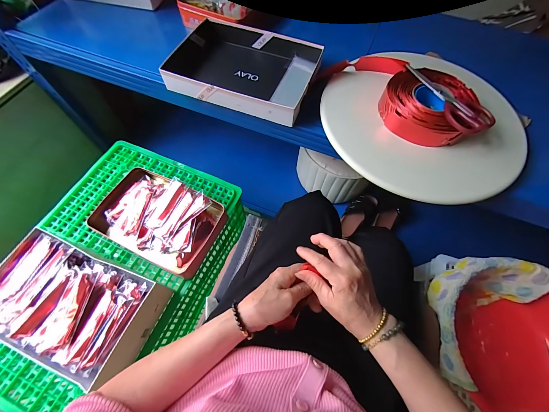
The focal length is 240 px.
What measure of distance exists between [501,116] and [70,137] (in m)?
1.450

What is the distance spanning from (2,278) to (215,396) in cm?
57.6

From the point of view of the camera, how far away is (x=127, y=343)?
476 mm

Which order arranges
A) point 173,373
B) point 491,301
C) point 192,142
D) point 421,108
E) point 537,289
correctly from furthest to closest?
1. point 192,142
2. point 491,301
3. point 537,289
4. point 421,108
5. point 173,373

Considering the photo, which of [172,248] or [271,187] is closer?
[172,248]

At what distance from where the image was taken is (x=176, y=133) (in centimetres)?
109.4

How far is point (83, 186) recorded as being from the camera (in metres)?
0.712

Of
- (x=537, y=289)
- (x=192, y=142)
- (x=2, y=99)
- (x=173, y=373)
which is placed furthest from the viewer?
(x=192, y=142)

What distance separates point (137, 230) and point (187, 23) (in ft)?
1.860

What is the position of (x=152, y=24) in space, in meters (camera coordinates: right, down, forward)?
(-0.359, -0.533, 0.721)

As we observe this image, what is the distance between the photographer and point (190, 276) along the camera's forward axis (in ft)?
1.978

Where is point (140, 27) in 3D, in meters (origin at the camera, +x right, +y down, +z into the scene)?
(-0.395, -0.525, 0.722)

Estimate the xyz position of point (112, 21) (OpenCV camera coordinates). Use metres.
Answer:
(-0.481, -0.546, 0.727)

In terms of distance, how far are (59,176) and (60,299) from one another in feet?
2.785

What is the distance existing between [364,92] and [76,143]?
119.7 centimetres

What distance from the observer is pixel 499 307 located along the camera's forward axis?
0.580 m

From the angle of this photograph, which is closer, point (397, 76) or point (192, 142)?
point (397, 76)

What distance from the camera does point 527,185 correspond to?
51.0 cm

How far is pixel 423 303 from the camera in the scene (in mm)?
530

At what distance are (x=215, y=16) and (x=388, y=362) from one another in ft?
2.569

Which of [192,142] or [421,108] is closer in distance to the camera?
[421,108]

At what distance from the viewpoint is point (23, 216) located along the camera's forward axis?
39.54 inches

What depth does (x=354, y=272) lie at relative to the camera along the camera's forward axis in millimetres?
303
